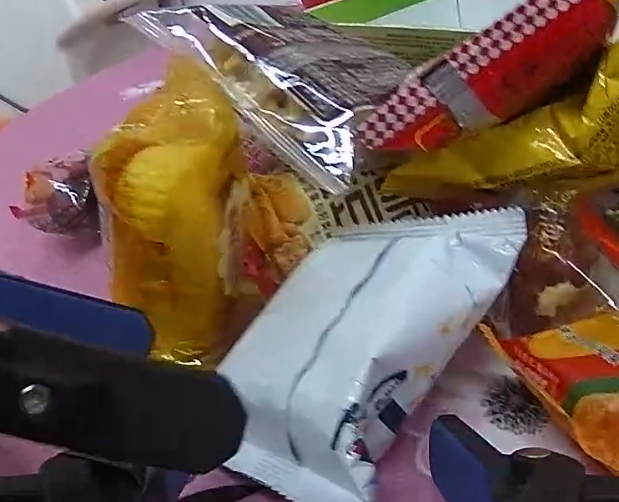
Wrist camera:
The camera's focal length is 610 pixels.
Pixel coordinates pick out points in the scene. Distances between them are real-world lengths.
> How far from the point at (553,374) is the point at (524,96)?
81 mm
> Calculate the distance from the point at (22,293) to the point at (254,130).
87 mm
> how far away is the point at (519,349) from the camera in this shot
161 mm
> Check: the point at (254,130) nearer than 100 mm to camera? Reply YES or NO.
NO
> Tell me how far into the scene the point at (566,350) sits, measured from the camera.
153 mm
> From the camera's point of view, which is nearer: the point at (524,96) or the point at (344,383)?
the point at (344,383)
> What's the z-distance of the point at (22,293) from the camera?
171 mm
